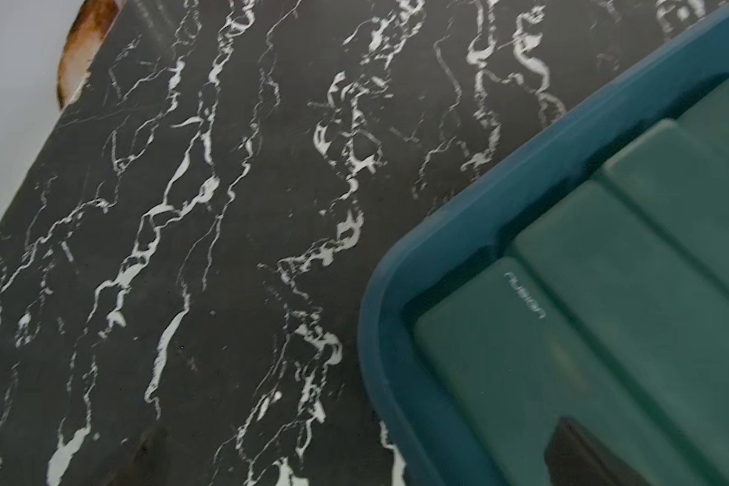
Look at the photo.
Q: Determine the axial distance between the fingertips and the small printed logo near column 513, row 280.
A: about 107 mm
Q: Does reaching the small printed logo near column 513, row 280 mean moving the hand left or right?
A: right
